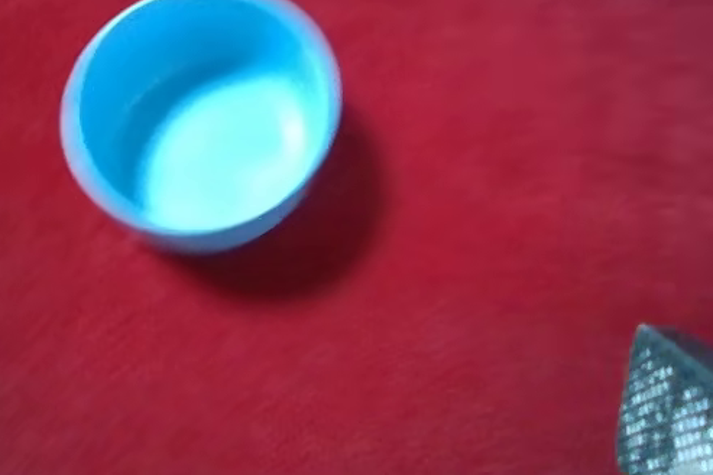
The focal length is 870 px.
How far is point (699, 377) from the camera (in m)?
0.102
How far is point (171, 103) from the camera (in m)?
0.430
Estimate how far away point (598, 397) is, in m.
0.384
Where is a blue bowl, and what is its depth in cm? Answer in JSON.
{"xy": [74, 121], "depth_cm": 37.2}
